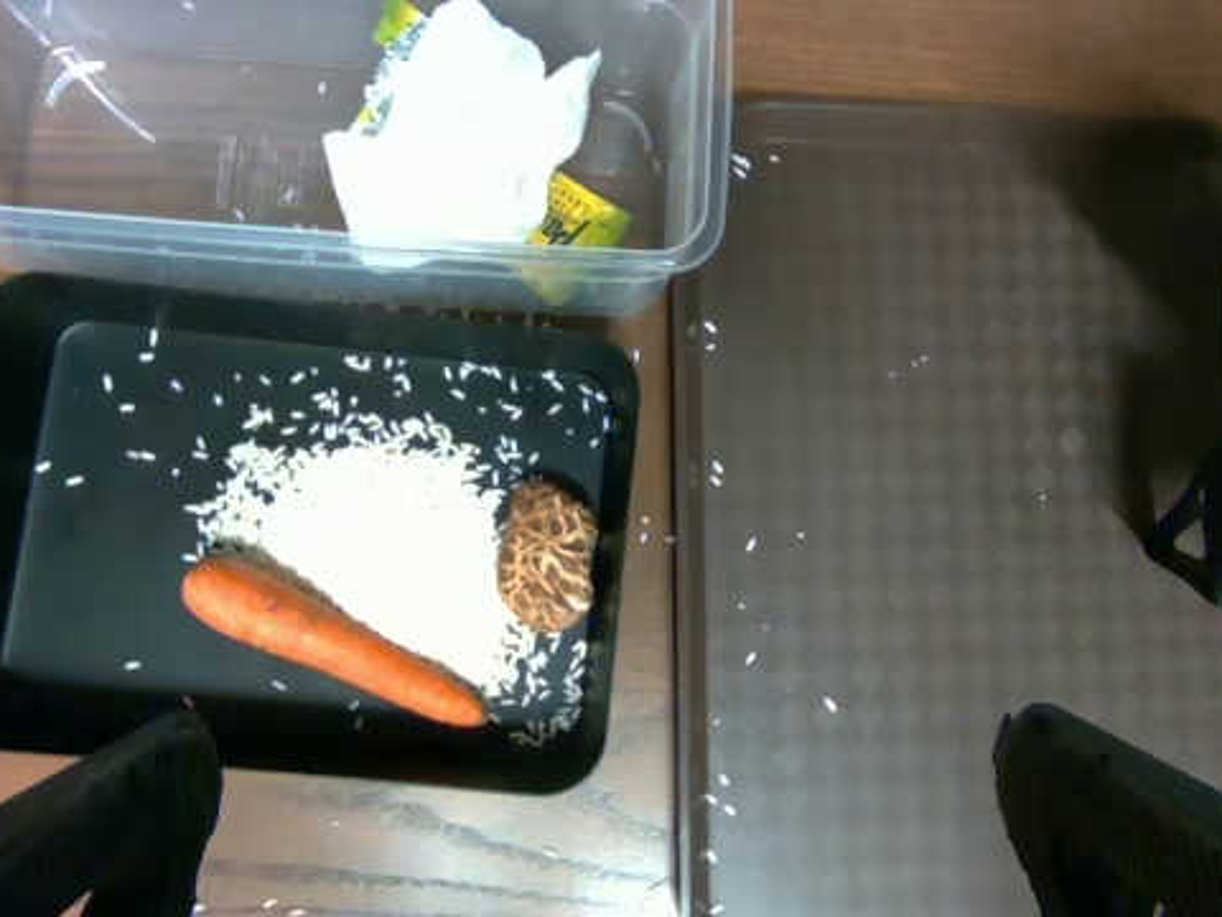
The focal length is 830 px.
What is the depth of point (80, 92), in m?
0.382
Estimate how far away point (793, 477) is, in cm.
38.0
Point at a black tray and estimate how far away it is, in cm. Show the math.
Pixel: (57, 561)
Edges: (248, 764), (295, 305)
Apparent span = √((295 − 248)² + (764 − 305)²) = 461 px
True span ≈ 19.9 cm
Distance = focal length × true span ÷ apparent span = 830 × 19.9 ÷ 461 = 35.8 cm
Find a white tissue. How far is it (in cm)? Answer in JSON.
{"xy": [441, 179], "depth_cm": 34.2}
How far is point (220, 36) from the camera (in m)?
0.384
